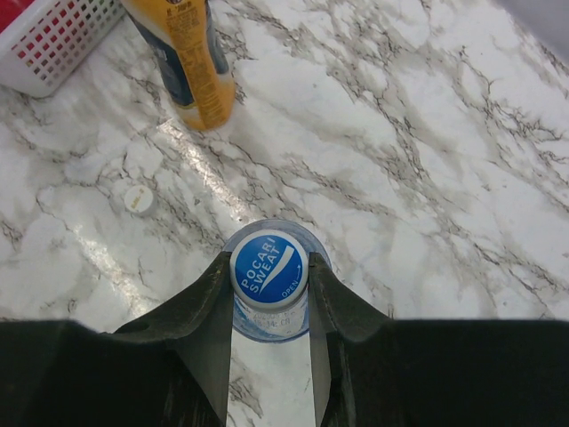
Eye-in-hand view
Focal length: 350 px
Should the robot shift its gripper right or left to close the space between the gripper and the white cap seen at <139, 197>?
left
what move in the camera's directions, left/right, up/down and forward/back, gets the white cap seen at <139, 197> to where the blue bottle cap seen at <269, 260> is? (Unit: centimetres) Count right and down and forward as positive.
+13.7, +3.4, -20.7
